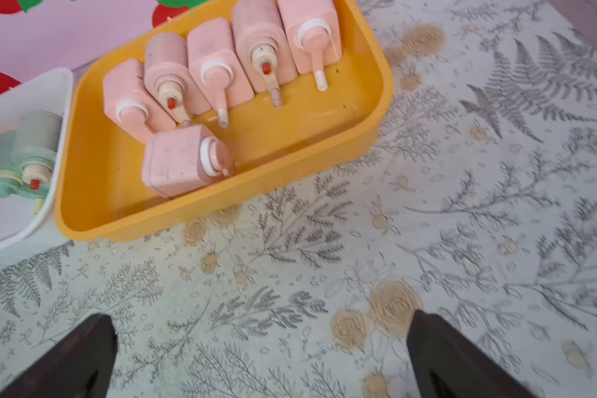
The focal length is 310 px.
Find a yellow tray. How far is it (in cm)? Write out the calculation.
Pixel: (285, 143)
Edges: (60, 177), (374, 36)
Span in pixels = √((374 − 60)² + (177 − 36)²) = 344 px
Physical span ≈ 35.2 cm
Distance from the camera = focal length × physical span ÷ span in pixels = 310 × 35.2 ÷ 344 = 31.7 cm
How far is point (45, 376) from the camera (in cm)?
7.0
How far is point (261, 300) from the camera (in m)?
0.285
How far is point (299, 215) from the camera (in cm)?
30.9
